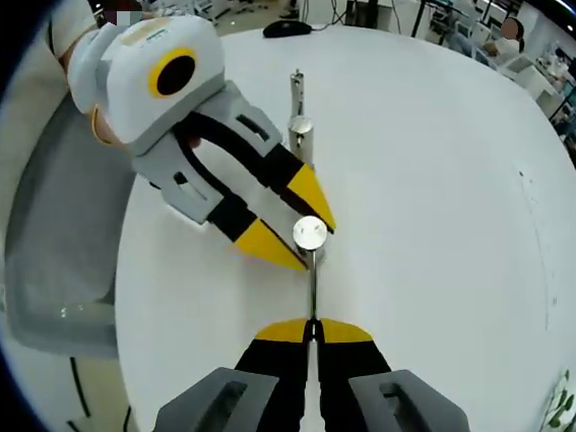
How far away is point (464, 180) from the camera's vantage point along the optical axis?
0.626 feet

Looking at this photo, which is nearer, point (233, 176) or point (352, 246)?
point (352, 246)

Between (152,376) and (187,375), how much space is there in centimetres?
5.0

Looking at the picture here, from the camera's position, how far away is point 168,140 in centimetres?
11.2

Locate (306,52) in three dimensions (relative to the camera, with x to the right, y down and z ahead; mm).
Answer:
(26, -306, 316)

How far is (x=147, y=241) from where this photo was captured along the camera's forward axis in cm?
19.6

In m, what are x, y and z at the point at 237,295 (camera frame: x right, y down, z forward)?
(-0.044, 0.066, 0.170)

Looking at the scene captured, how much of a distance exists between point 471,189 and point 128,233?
0.41m

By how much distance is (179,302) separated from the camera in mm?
170

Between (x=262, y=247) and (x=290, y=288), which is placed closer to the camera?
(x=262, y=247)

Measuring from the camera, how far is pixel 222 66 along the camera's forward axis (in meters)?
0.10

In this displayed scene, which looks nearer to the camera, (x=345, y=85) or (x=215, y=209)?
(x=215, y=209)

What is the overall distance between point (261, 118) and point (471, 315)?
254 mm

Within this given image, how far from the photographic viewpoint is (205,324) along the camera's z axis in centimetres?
16.1

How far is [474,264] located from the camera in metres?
0.15

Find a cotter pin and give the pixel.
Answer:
(314, 283)

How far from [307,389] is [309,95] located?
33.0cm

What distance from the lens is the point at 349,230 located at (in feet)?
0.60
